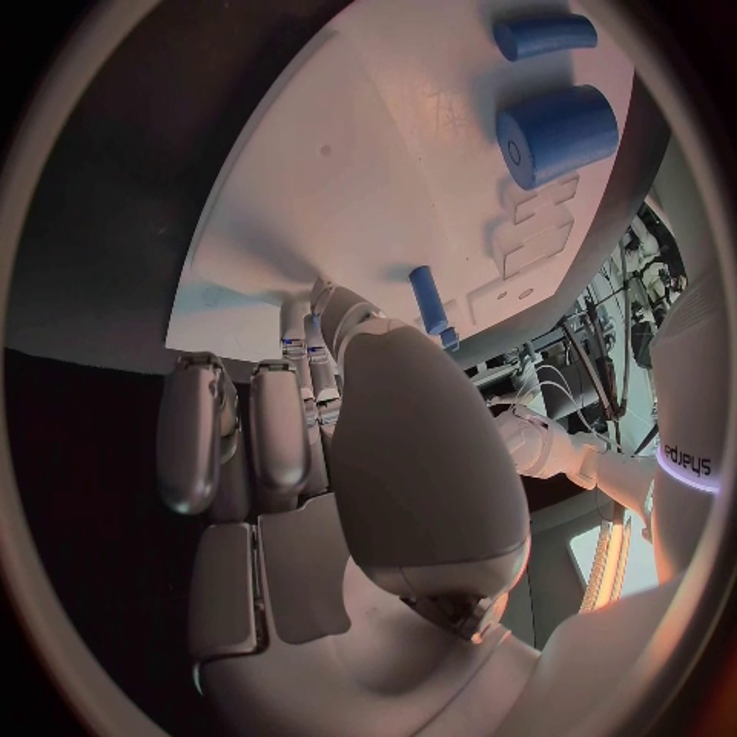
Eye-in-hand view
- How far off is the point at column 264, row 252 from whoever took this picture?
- About 10 cm
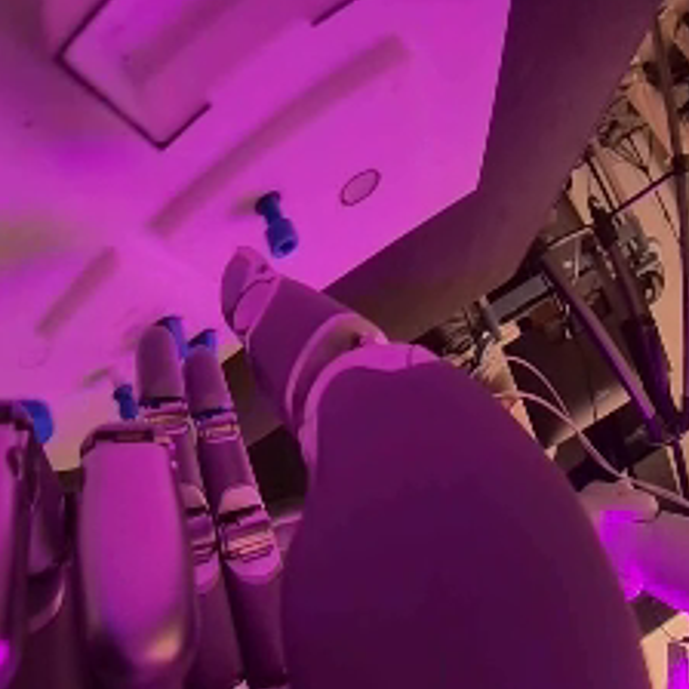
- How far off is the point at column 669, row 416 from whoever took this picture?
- About 63 cm
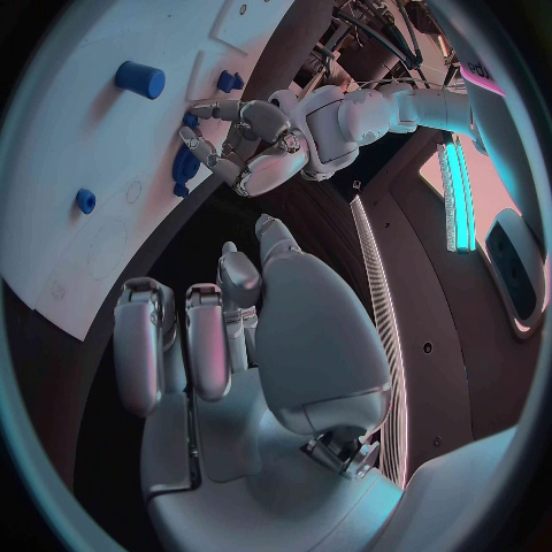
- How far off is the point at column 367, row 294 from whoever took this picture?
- About 184 cm
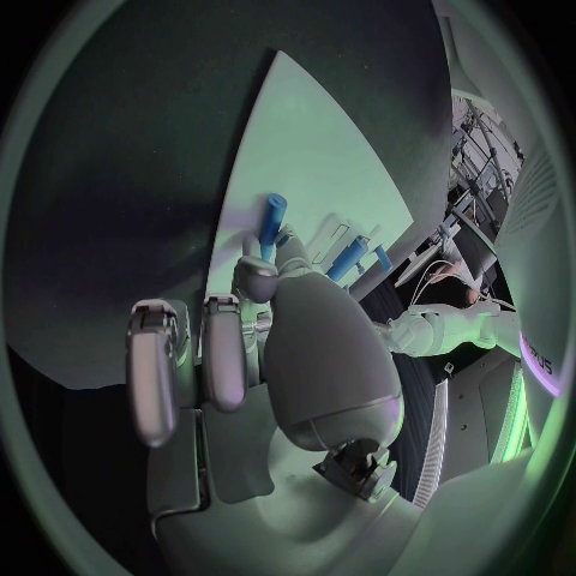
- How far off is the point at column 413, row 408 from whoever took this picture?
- About 133 cm
